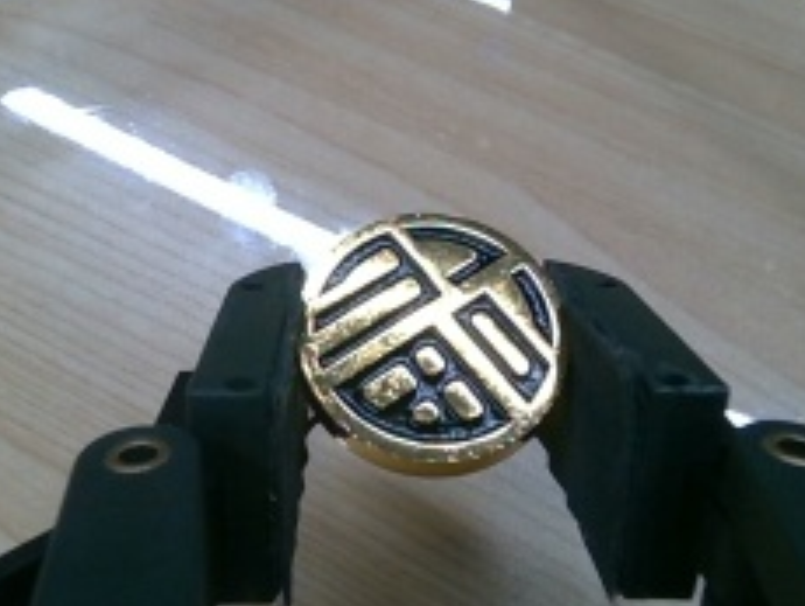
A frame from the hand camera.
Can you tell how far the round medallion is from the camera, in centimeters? 8
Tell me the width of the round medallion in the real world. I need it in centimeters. 3
